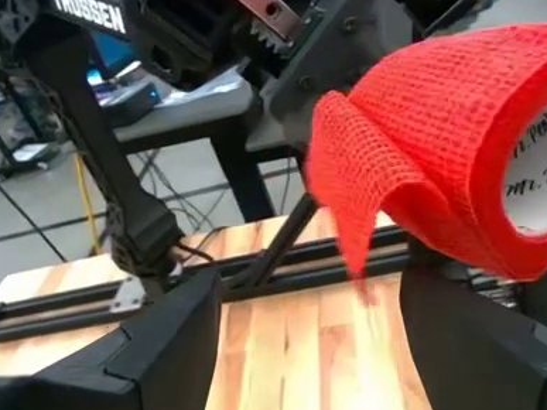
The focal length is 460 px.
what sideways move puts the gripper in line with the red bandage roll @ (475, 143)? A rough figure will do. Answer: right by 1 in
